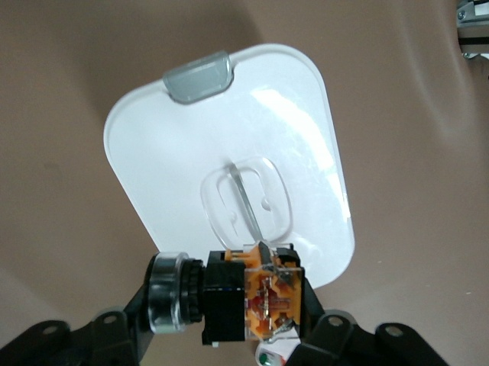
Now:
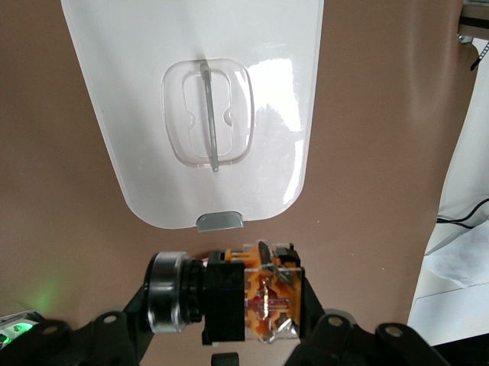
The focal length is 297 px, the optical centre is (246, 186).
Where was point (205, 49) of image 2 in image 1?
[231, 155]
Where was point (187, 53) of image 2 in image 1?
[216, 163]
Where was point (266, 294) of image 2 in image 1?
moved
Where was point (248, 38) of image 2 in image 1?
[266, 135]
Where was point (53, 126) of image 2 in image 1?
[112, 241]
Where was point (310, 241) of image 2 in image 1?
[377, 283]
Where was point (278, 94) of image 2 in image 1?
[306, 171]
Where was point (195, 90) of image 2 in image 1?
[230, 190]
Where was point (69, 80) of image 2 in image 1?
[119, 199]
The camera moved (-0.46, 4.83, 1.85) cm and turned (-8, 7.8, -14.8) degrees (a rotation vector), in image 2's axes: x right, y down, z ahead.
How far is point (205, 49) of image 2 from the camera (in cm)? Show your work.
Same point in image 1: (231, 155)
Lens distortion: small
With the camera's turn undone = (231, 155) rotated by (8, -7.8, 14.8) degrees = (204, 104)
Parallax in y = 104 - 49 = 55 px
Pixels from centre = 104 - 186 = -82 px
Depth = (focal length * move down - pixels from centre * move ahead) / parallax = (297 * 4.83 - (-82) * 1.85) / 55 = (1434.51 - (-151.7)) / 55 = 1586.21 / 55 = 28.8 cm
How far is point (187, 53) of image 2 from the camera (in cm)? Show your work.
Same point in image 1: (216, 163)
Lens distortion: small
With the camera's turn undone = (216, 163) rotated by (8, -7.8, 14.8) degrees = (186, 107)
Parallax in y = 107 - 53 = 54 px
Pixels from centre = 107 - 186 = -79 px
Depth = (focal length * move down - pixels from centre * move ahead) / parallax = (297 * 4.83 - (-79) * 1.85) / 54 = (1434.51 - (-146.15)) / 54 = 1580.66 / 54 = 29.3 cm
